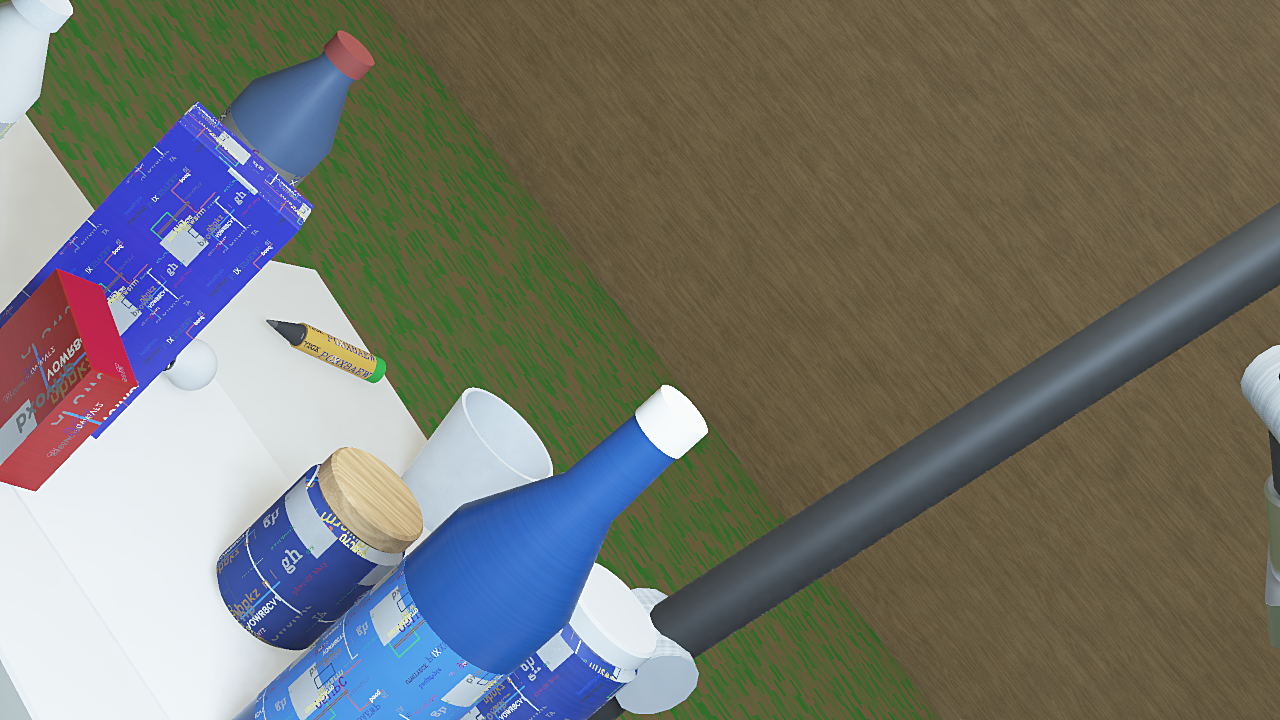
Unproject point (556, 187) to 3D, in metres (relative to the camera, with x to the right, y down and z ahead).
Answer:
(-0.185, -0.383, 4.538)

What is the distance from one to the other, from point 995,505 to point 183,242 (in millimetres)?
3223

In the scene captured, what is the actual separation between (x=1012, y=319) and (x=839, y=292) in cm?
37.0

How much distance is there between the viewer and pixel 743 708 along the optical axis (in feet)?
11.400

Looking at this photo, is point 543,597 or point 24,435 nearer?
point 543,597

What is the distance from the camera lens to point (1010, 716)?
413.4 centimetres

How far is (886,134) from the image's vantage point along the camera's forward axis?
423.6cm

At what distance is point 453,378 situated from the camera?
11.571 ft

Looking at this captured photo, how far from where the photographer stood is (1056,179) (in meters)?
4.096

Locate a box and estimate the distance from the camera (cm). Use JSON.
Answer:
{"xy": [178, 241], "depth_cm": 109.1}

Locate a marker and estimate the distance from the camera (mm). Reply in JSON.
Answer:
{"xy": [331, 350], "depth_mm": 1415}

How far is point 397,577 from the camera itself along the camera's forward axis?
3.178ft

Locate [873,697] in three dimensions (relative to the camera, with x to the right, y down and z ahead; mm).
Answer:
(455, 657, 3978)

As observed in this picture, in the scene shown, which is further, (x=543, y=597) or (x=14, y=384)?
(x=14, y=384)

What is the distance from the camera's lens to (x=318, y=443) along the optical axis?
1.337m

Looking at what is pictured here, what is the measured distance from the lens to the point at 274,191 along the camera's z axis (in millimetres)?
1095

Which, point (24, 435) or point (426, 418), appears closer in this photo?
point (24, 435)

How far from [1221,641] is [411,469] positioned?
115.47 inches

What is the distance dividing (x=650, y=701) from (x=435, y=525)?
0.717 ft
